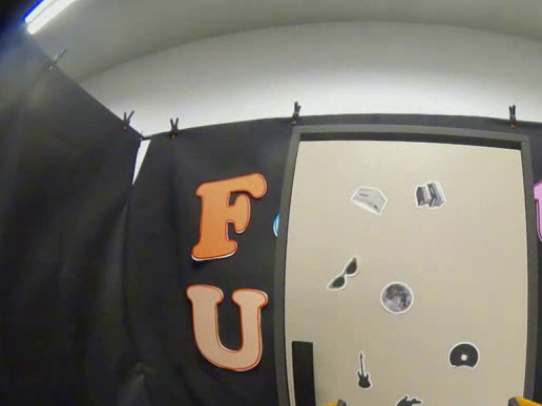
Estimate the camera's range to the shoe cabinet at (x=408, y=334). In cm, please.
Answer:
37.1 cm
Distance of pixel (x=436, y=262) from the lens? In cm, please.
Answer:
39.0 cm
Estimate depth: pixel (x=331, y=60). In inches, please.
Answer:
55.9 in
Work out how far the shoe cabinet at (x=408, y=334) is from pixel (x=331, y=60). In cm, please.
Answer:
139.4 cm
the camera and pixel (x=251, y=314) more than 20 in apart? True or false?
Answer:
True
